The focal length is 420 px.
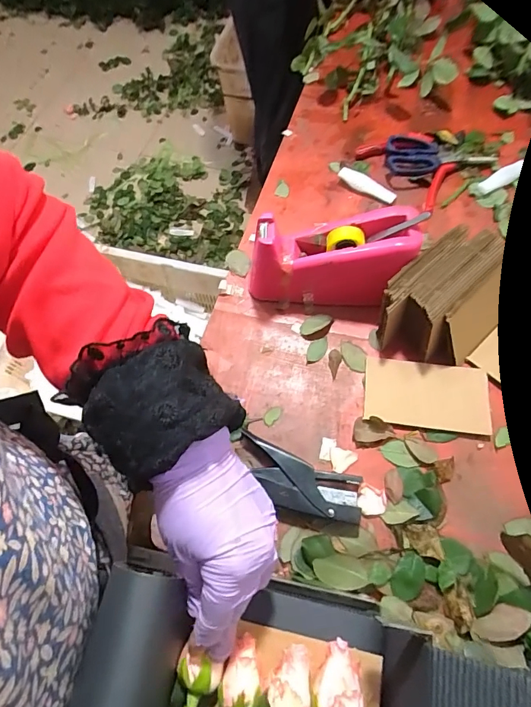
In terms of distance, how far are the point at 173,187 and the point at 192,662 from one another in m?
1.753

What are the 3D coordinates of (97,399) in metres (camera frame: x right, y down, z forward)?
(-0.103, 0.028, 0.256)

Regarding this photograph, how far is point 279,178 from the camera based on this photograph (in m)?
0.649

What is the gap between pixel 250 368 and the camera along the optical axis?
50.9 cm

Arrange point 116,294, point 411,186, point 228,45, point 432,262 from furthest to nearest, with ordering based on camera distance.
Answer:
point 228,45 → point 411,186 → point 432,262 → point 116,294

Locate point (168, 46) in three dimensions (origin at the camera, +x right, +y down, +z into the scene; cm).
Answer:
(-50.8, -160.9, 217.7)

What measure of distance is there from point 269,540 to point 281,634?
0.336 ft

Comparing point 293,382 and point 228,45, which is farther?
point 228,45

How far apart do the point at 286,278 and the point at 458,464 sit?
287 millimetres

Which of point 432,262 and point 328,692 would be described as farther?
point 432,262

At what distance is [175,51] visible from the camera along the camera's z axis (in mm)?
2107

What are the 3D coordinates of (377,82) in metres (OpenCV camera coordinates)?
(0.194, -0.471, 0.721)

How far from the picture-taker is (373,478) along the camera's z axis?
17.59 inches

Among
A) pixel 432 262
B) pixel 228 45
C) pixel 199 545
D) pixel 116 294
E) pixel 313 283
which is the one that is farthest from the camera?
pixel 228 45

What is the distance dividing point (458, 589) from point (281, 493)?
18.3cm

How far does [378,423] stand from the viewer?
18.32 inches

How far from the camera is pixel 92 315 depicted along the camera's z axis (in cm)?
27.1

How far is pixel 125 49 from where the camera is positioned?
7.329ft

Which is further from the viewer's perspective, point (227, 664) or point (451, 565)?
point (451, 565)

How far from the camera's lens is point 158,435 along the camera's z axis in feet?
0.813

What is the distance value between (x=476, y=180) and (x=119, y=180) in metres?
1.553

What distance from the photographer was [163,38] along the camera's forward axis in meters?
2.217

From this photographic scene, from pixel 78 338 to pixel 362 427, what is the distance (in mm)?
315
